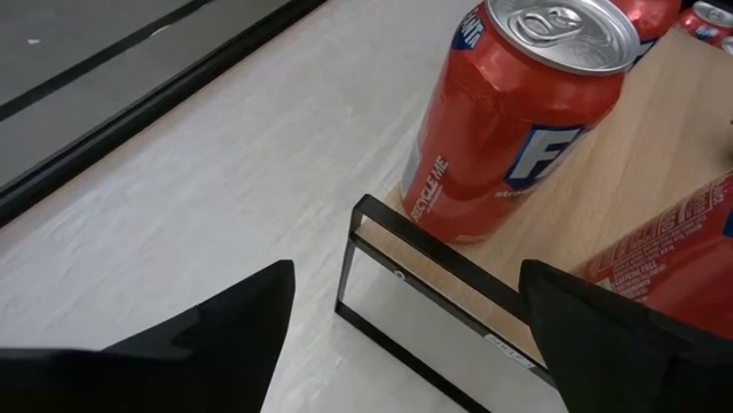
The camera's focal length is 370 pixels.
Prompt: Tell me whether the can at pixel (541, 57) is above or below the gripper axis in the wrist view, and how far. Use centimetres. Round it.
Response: Up by 6cm.

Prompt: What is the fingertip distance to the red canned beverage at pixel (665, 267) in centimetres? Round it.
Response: 10cm.

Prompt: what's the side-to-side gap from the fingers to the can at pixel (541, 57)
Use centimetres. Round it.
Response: Right by 4cm.

